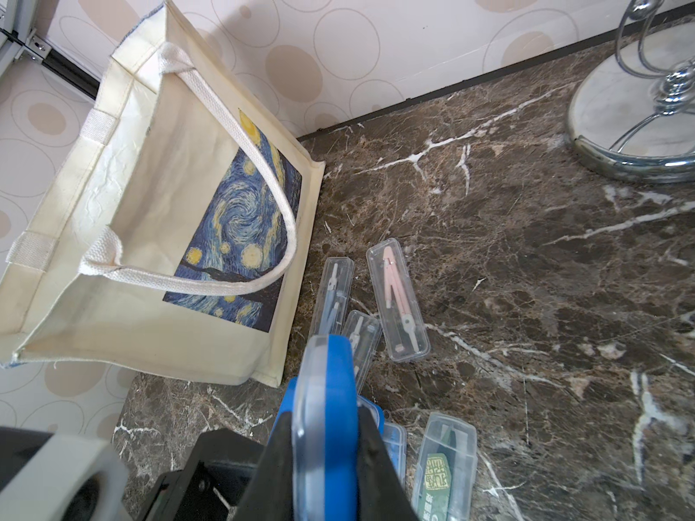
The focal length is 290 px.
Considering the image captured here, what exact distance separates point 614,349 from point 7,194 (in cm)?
92.2

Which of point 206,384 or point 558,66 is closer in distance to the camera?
point 558,66

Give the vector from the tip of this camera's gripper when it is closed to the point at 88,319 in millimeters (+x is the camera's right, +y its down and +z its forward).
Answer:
(-203, -5, 125)

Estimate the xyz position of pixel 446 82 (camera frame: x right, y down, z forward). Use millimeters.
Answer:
(149, -253, 458)

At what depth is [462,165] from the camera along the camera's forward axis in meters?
0.379

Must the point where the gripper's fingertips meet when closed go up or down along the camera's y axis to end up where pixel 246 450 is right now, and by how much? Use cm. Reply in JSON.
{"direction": "down", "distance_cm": 5.0}

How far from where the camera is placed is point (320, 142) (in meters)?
0.556

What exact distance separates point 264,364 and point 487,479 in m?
0.275

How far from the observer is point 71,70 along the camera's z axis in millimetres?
564

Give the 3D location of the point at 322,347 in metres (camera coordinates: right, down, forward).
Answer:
(-0.009, 0.028, 0.101)

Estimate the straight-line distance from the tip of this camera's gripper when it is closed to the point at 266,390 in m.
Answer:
0.366

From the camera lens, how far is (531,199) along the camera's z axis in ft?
1.059

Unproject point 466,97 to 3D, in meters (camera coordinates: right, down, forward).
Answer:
(0.160, -0.209, 0.413)

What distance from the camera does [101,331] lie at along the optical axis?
23.0 centimetres

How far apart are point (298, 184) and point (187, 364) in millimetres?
266

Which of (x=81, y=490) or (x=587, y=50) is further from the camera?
(x=587, y=50)

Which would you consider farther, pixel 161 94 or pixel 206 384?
pixel 206 384

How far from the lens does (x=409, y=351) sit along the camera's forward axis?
0.321 m

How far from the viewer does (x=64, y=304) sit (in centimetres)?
20.0

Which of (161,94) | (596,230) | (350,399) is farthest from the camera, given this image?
(596,230)

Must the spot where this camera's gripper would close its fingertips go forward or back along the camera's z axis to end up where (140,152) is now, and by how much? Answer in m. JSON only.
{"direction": "forward", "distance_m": 0.117}

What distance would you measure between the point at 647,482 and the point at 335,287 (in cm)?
30.9

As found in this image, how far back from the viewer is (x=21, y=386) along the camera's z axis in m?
0.507

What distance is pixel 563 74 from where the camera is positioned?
1.158 ft

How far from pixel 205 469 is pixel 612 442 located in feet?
0.938

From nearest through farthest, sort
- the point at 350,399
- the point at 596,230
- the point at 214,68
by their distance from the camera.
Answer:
the point at 350,399 < the point at 596,230 < the point at 214,68

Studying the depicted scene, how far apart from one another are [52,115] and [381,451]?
0.860 m
